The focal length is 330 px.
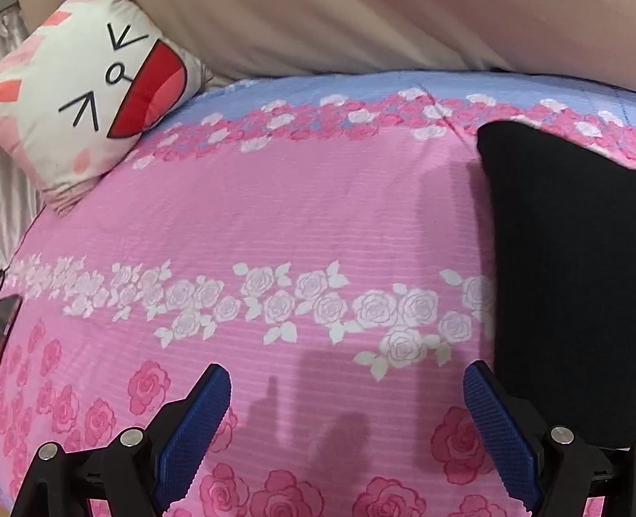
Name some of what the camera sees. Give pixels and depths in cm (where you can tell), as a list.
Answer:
- white cartoon-face pillow (94,85): 36.7 cm
- pink rose bedspread (293,219): 25.6 cm
- black pants (626,289)

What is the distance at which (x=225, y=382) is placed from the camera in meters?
0.111

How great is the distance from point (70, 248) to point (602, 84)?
0.770 meters

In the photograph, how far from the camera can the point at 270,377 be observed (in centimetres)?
17.4

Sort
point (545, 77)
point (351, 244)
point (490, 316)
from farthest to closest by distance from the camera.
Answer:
point (545, 77), point (351, 244), point (490, 316)

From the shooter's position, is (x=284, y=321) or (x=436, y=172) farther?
(x=436, y=172)

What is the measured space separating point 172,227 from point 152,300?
8.4cm

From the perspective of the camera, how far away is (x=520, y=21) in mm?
270

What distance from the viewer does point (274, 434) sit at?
0.497ft

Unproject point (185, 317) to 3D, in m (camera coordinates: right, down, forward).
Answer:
(-0.093, 0.040, 0.216)

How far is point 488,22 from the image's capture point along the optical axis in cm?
29.6

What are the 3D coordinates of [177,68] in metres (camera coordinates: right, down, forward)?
(-0.244, -0.324, 0.463)

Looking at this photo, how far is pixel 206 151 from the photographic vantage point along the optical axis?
1.263 feet

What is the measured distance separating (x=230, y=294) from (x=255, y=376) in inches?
2.59

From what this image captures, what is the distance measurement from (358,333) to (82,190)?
1.627 ft

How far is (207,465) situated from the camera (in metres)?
0.145

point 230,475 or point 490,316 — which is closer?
point 230,475

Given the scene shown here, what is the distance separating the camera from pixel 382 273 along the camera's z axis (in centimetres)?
20.4
